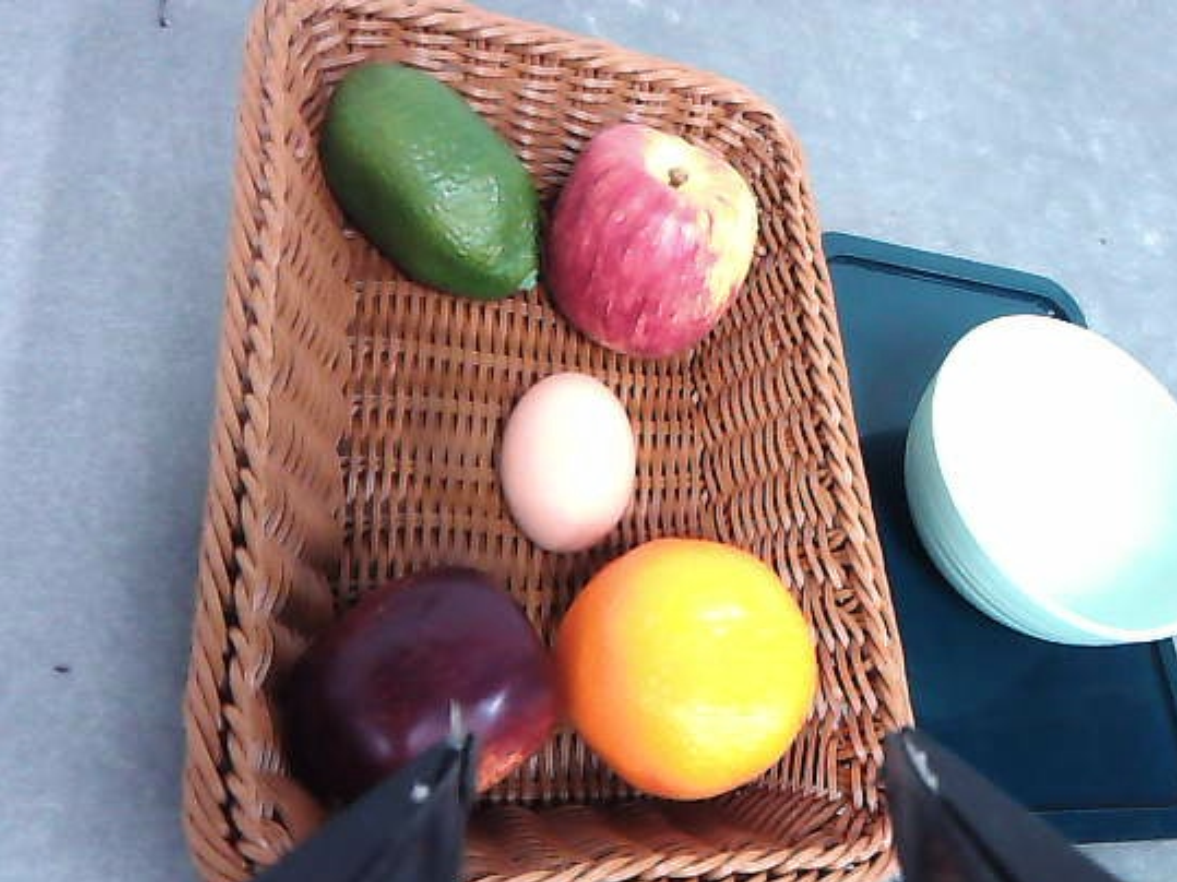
To fit around the egg, the fingers should spread 0.042 m.
The physical width of the red-yellow apple at (654, 228) comes out to 0.067 m.
From the image, the width of the green avocado is estimated at 0.054 m.
In camera coordinates, the tray at (1086, 732) has a depth of 0.409 m.
The direct distance between the egg at (566, 442) and the wicker basket at (367, 387) works out to 0.074 m.
